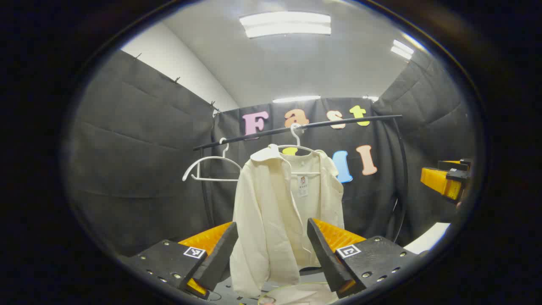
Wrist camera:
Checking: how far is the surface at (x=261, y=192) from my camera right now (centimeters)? roughly 34.9 centimeters
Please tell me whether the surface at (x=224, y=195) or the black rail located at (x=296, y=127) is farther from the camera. the surface at (x=224, y=195)
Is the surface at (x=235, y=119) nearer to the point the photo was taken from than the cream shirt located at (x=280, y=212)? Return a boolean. false
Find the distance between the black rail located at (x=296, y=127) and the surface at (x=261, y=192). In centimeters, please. roughly 29.3 centimeters
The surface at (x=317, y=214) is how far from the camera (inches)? roughly 17.1 inches
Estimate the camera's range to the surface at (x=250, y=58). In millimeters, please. roughly 1828 millimeters
